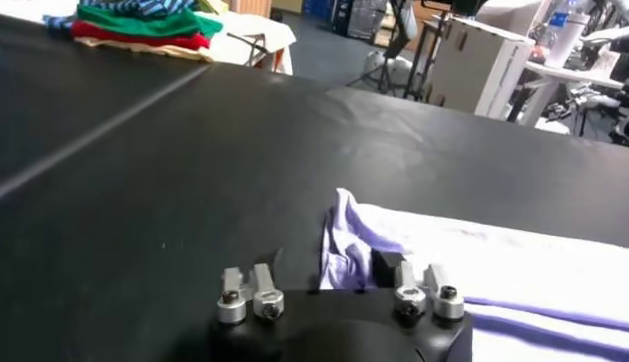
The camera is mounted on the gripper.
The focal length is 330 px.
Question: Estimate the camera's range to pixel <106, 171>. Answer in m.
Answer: The depth of pixel <106, 171> is 0.283 metres.

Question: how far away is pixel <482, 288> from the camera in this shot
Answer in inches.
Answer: From where the picture was taken, pixel <482, 288> is about 9.5 inches away.

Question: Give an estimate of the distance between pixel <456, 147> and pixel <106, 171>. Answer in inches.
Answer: Pixel <456, 147> and pixel <106, 171> are 16.3 inches apart.

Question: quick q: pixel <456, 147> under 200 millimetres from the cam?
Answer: Nope

